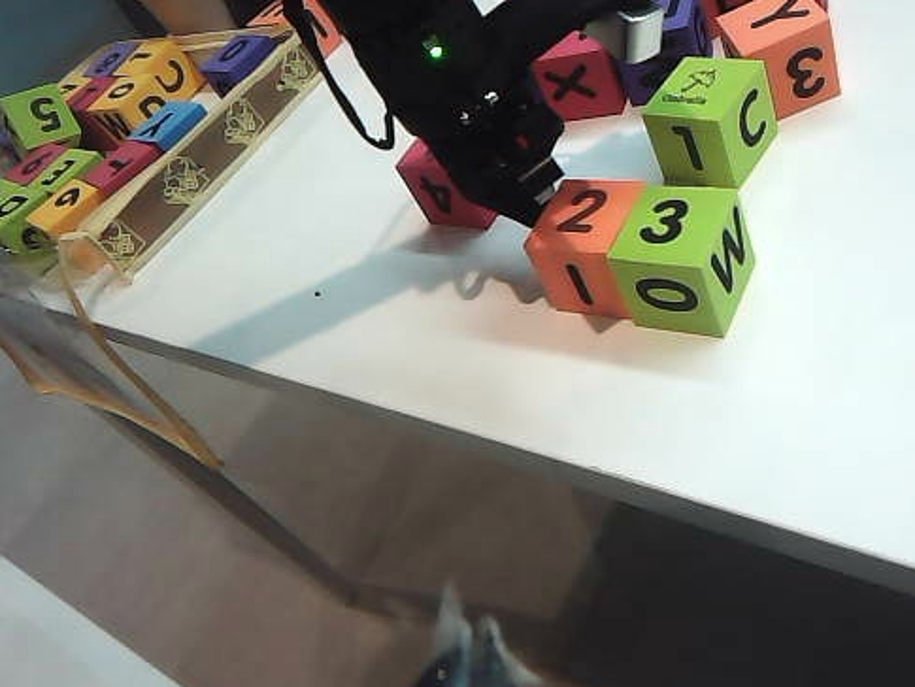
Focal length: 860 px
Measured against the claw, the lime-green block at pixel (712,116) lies right.
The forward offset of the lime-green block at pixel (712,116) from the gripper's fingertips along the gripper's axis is 0.378m.
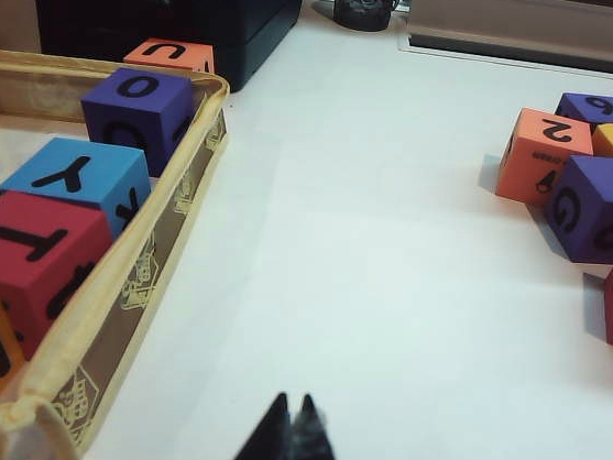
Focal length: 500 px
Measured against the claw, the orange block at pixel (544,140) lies right.
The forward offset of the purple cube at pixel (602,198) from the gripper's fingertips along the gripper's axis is 0.202m.
